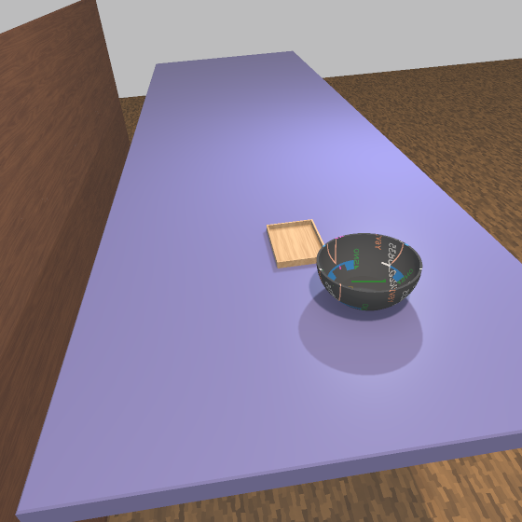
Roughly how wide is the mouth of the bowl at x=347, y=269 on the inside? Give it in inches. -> 5 inches
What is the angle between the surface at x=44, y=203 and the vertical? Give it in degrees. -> 0 degrees
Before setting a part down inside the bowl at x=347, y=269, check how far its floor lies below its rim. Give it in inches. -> 2 inches
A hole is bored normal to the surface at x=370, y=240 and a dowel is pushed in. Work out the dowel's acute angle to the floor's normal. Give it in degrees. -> 83 degrees
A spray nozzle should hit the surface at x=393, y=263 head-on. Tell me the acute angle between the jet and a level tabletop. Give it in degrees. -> 31 degrees
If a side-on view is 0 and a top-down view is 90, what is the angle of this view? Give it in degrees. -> 35 degrees
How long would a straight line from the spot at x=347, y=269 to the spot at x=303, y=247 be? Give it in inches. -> 4 inches
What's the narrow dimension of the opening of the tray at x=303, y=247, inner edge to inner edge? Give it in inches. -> 3 inches
